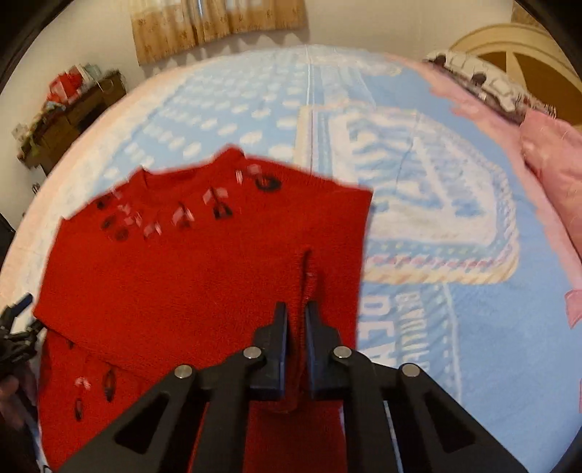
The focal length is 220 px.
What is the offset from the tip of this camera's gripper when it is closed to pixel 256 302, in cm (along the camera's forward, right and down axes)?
(0.9, -2.5, -0.4)

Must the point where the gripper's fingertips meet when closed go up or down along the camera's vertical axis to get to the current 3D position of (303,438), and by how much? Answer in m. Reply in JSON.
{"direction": "down", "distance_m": 0.071}

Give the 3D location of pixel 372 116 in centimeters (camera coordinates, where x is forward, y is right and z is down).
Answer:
(28.3, 12.2, -20.7)

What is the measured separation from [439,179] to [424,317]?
0.550 ft

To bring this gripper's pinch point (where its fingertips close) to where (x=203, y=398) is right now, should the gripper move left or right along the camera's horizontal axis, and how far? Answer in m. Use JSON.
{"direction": "left", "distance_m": 0.034}

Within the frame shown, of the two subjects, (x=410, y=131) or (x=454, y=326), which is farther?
(x=410, y=131)

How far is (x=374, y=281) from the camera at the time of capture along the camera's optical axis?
16.0 centimetres

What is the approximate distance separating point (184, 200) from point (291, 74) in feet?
1.461

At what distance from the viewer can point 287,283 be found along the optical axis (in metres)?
0.141

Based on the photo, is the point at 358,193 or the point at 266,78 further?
the point at 266,78

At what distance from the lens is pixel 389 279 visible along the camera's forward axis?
0.160 m

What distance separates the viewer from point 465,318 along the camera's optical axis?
0.131 metres

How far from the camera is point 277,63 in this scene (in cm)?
50.5

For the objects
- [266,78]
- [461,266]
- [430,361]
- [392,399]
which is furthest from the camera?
[266,78]

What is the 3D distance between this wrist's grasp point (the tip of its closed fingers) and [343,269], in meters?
0.047

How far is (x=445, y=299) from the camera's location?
143 mm

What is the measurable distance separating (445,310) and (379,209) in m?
0.108

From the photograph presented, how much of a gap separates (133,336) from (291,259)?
0.448 feet

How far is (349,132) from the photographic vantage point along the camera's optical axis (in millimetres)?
258

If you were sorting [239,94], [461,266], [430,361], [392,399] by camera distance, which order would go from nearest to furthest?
1. [392,399]
2. [430,361]
3. [461,266]
4. [239,94]

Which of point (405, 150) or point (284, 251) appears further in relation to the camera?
point (405, 150)

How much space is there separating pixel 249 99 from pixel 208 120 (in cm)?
9.0

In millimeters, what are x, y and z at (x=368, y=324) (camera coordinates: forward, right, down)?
(143, 53, 51)

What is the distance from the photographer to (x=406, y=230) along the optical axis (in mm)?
181

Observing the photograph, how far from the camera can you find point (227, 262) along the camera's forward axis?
0.159 m

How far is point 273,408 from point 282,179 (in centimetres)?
18.9

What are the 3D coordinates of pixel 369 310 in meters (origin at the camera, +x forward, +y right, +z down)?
(0.149, 0.054, 0.043)
